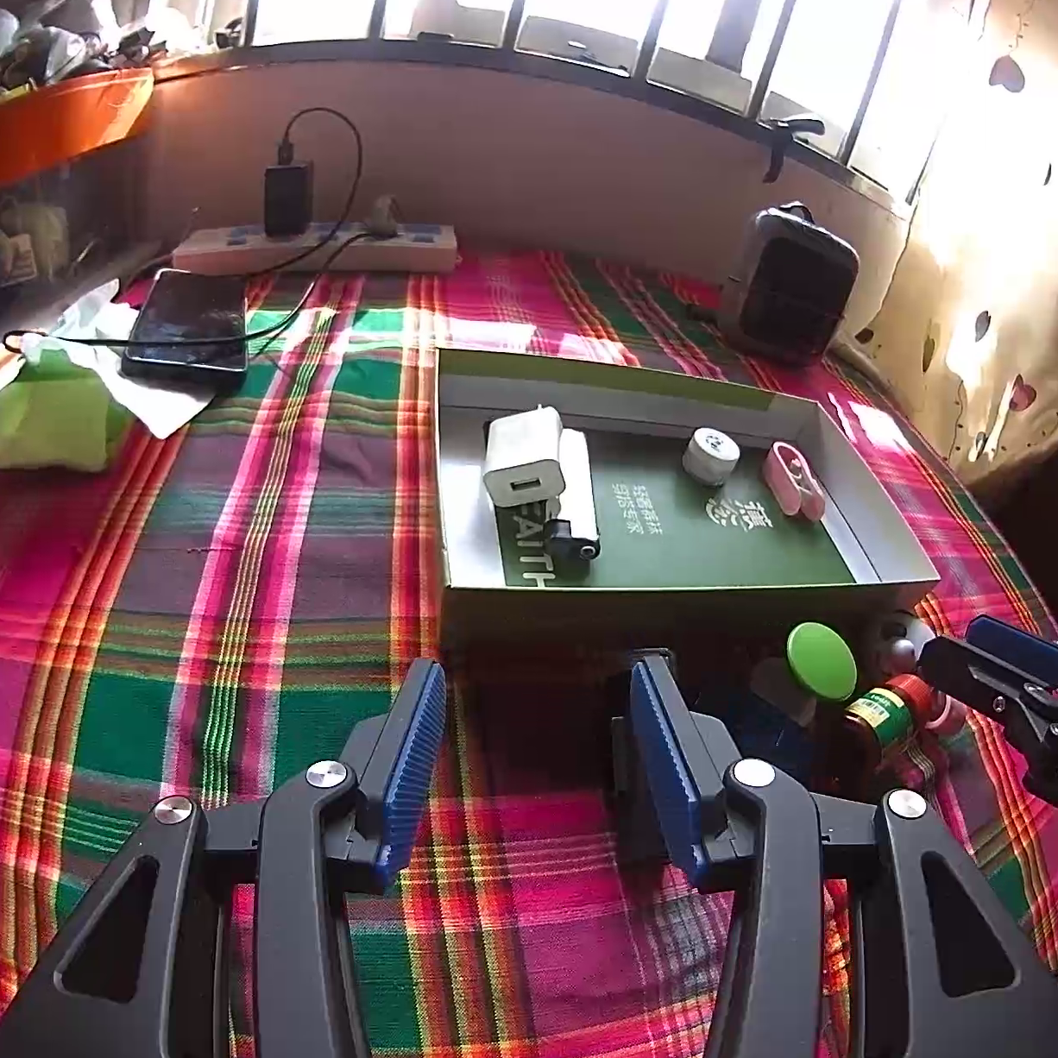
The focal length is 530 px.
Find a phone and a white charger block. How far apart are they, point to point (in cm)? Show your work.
Phone: at (187, 305), depth ≈ 27.0 cm
White charger block: at (523, 472), depth ≈ 21.5 cm
Gap in the image plane ≈ 25.4 cm
Depth gap = 27.0 − 21.5 = 5.5 cm
Straight-line distance = √(gap in the image plane² + depth gap²) = √(25.4² + 5.5²) = 26.0 cm
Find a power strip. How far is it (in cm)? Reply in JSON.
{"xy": [240, 249], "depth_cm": 34.7}
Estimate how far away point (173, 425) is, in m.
0.198
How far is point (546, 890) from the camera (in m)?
0.129
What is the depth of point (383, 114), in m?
0.397
